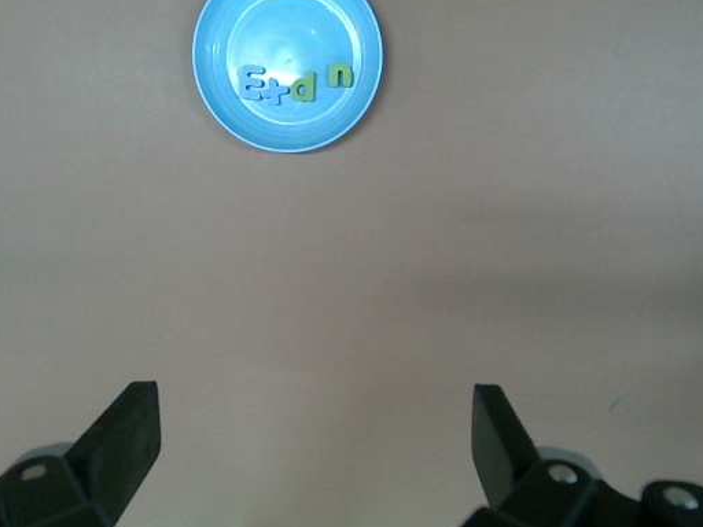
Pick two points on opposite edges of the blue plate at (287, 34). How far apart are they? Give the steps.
Physical span ≈ 19.9 cm
Edge pixels: (192, 54), (382, 54)
Span in pixels = 382 - 192 = 190 px
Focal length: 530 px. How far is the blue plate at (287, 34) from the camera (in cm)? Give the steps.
Depth = focal length * physical span / span in pixels = 530 * 19.9 / 190 = 55.5 cm
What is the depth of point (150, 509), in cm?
66.0
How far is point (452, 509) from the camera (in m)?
0.648
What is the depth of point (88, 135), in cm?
59.6
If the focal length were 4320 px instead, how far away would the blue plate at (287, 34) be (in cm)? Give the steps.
Depth = focal length * physical span / span in pixels = 4320 * 19.9 / 190 = 452.5 cm
